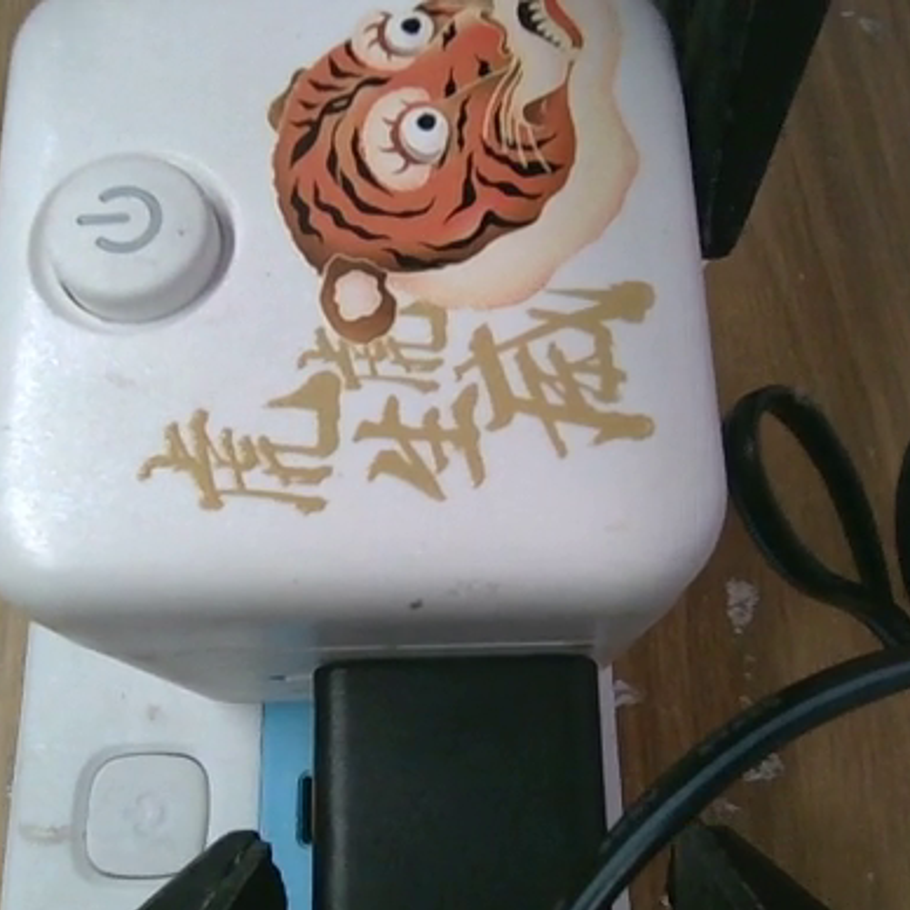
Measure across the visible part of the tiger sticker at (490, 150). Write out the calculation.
Real span ≈ 2.8 cm
Opposite edges: (277, 199), (623, 120)
Apparent span = √((623 - 277)² + (199 - 120)²) = 355 px
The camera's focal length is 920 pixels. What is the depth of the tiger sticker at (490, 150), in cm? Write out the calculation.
Depth = focal length × real span / apparent span = 920 × 2.8 / 355 = 7.3 cm
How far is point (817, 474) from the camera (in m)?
0.159
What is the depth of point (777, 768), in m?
0.145
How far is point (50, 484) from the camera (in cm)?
6.4
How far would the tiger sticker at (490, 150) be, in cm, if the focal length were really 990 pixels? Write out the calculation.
Depth = focal length × real span / apparent span = 990 × 2.8 / 355 = 7.8 cm
